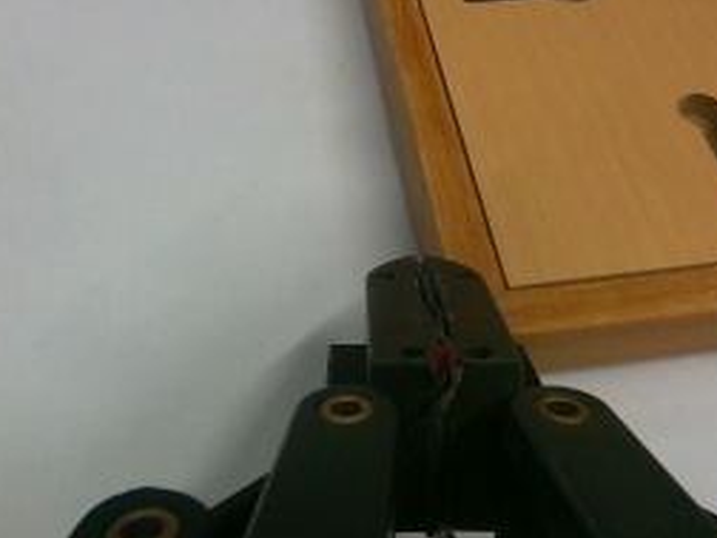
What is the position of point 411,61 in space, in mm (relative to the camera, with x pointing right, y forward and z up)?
(11, 133, 44)

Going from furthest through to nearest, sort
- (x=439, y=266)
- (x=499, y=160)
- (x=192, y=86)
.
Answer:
1. (x=192, y=86)
2. (x=499, y=160)
3. (x=439, y=266)

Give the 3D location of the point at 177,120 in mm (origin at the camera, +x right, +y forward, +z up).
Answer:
(-44, 152, 36)

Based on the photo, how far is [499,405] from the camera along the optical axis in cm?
6.6

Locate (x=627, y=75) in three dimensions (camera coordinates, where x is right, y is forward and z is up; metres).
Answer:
(0.056, 0.130, 0.040)

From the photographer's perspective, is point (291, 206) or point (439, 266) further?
point (291, 206)

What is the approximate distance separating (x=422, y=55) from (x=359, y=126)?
2.5 centimetres

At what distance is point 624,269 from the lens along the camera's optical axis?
0.106 meters

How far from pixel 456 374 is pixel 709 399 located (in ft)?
0.244

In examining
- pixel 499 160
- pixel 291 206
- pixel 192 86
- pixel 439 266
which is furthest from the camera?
pixel 192 86

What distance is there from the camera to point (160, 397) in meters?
0.114

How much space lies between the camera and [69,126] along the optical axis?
0.151 meters

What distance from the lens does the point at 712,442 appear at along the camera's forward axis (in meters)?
0.110

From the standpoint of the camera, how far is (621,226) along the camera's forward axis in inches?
4.33

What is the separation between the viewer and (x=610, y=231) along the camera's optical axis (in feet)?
0.359

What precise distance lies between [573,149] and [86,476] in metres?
0.107

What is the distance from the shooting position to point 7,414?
0.112 meters

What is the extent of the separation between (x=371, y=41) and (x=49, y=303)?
10.4cm

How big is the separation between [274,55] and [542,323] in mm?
105

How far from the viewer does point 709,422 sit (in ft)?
0.368

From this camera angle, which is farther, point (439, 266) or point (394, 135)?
point (394, 135)

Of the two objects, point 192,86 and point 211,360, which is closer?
point 211,360
